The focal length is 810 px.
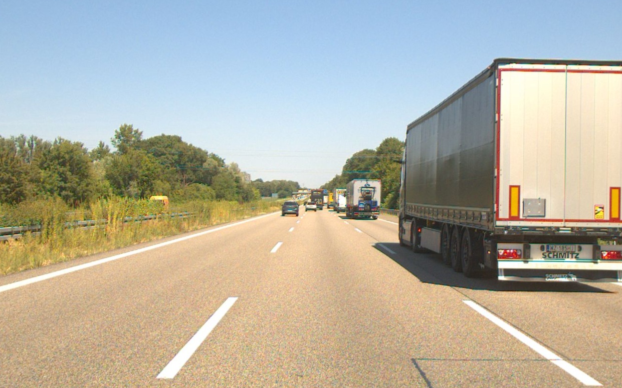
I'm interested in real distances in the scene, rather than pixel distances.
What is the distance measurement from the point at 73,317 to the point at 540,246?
9.85 m

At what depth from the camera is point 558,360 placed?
8.17 m

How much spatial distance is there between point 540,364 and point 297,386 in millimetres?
2590

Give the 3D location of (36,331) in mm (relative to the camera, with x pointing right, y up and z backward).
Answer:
(-3248, -1556, -9679)

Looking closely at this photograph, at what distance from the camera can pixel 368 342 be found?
906cm

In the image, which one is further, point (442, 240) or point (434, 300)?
point (442, 240)

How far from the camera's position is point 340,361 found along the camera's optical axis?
26.3ft

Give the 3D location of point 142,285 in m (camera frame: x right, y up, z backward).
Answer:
(-3.10, -1.61, -14.99)

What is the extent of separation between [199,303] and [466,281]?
629cm

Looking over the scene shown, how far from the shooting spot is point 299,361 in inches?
315

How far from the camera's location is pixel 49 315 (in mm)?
11090

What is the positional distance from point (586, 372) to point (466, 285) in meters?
8.26

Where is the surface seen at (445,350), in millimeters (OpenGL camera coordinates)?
(1449, -1611, -8679)

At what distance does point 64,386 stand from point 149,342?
7.09 feet

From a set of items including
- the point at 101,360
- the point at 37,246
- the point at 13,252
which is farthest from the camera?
the point at 37,246

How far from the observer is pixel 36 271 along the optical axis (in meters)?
18.1

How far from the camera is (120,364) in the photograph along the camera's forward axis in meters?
7.79

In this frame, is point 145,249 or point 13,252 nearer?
point 13,252

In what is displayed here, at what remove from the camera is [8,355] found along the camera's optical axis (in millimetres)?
8129

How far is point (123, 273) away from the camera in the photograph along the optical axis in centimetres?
1746

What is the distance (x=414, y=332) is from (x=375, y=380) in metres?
2.79

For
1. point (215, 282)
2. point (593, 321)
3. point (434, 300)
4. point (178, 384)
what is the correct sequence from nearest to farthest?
point (178, 384) < point (593, 321) < point (434, 300) < point (215, 282)

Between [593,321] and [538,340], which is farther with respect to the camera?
[593,321]
